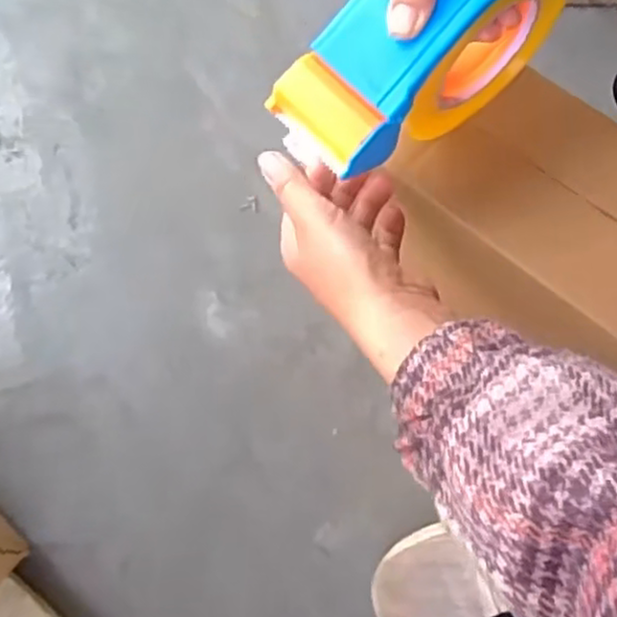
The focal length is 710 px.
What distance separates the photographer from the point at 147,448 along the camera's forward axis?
2.042 feet

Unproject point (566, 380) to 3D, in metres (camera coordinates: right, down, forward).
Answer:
(0.103, 0.028, 0.276)

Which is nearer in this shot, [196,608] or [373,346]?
[373,346]

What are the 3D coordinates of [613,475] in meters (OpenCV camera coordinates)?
(0.104, 0.056, 0.237)

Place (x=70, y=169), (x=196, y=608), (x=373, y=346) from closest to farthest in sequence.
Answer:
(x=373, y=346) < (x=196, y=608) < (x=70, y=169)

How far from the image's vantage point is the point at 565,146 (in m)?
0.44

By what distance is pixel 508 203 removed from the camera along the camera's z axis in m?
0.44

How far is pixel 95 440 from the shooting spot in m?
0.62

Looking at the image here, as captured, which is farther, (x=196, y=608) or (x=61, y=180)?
(x=61, y=180)

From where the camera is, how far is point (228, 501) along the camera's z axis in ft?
2.02

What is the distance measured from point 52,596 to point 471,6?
51.2 centimetres

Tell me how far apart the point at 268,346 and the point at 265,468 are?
10.2 centimetres

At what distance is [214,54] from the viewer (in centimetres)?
74.7

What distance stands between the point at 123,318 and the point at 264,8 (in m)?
0.37

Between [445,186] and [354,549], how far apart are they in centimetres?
30.9

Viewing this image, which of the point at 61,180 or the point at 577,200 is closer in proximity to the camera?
the point at 577,200

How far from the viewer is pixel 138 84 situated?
740mm

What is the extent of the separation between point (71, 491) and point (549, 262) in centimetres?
41.5

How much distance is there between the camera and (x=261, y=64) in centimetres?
74.2

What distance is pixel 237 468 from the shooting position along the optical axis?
618 mm

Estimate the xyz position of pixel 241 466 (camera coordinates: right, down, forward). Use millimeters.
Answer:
(-50, 127, 619)

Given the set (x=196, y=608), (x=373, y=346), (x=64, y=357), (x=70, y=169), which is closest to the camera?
(x=373, y=346)

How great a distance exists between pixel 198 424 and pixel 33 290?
0.627 ft
